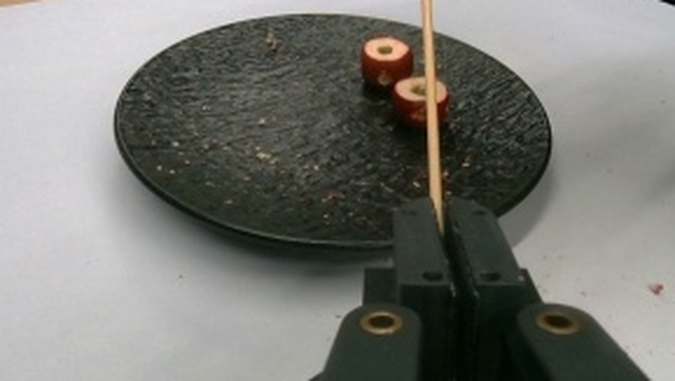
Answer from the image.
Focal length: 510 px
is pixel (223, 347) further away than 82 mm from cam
yes
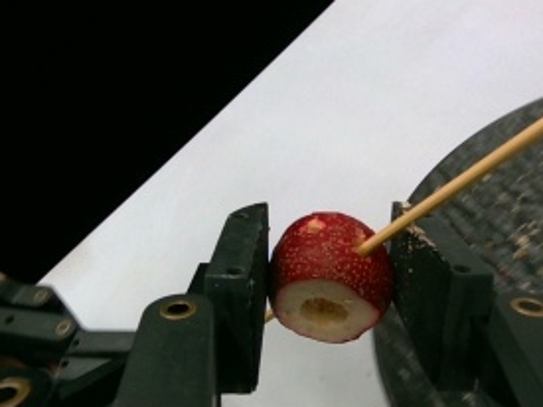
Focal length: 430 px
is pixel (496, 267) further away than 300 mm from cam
no
